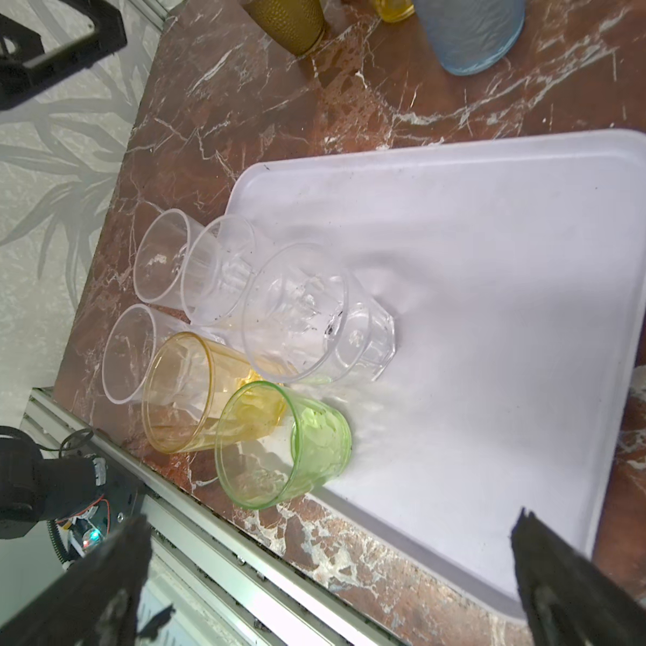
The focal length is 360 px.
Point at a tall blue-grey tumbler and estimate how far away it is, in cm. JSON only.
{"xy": [471, 30], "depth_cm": 26.0}
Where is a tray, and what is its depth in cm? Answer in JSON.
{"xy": [500, 240], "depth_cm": 25.1}
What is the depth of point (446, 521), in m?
0.231
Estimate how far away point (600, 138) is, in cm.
22.2
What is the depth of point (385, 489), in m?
0.258
